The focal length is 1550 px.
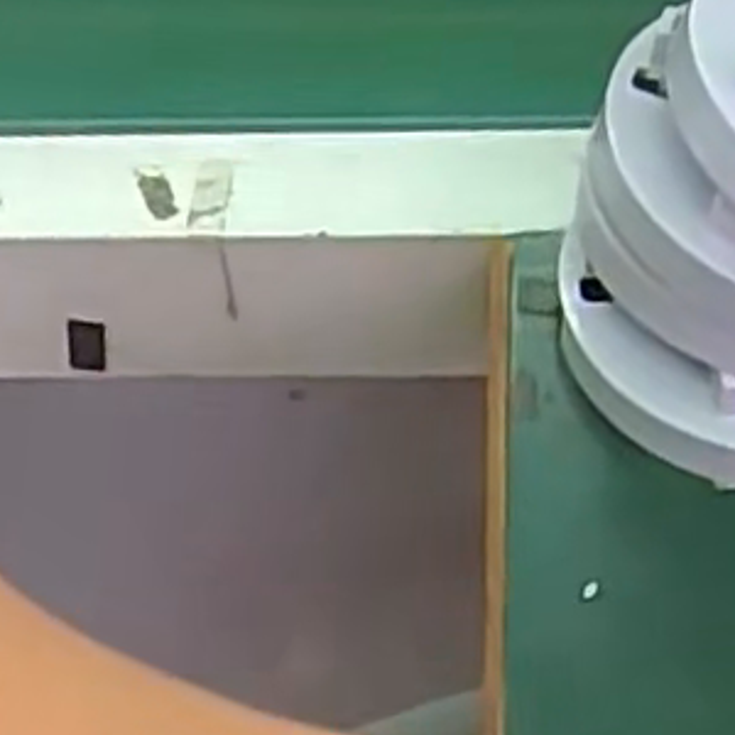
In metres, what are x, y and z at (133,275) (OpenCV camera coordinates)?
(-0.062, -0.025, 0.415)

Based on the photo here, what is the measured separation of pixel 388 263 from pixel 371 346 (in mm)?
34

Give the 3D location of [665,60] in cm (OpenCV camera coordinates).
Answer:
(6.6, -6.8, 33.7)

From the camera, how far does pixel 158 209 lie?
41.6 centimetres

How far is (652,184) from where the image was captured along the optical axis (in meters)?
0.33

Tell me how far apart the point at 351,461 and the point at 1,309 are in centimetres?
11.2

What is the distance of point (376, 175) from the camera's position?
1.312ft

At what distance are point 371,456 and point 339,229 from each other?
0.09 meters

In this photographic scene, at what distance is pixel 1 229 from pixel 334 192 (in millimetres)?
88

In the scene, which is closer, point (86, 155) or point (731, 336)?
point (731, 336)

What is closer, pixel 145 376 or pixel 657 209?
pixel 657 209

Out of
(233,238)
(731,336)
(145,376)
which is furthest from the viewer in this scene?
(145,376)

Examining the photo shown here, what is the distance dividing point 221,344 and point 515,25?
0.77m

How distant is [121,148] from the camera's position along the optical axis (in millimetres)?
424

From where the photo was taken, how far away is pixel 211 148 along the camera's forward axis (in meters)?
0.42

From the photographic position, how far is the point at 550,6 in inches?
42.82

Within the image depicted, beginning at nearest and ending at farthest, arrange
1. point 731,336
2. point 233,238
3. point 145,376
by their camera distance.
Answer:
point 731,336
point 233,238
point 145,376

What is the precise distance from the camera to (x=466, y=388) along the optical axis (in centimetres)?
44.5

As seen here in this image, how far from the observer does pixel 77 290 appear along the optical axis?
42.1 cm

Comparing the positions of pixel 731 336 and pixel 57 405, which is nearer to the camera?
pixel 731 336

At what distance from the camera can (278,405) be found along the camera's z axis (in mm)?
451

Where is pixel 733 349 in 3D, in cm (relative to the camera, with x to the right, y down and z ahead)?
(7.8, -0.4, 32.7)
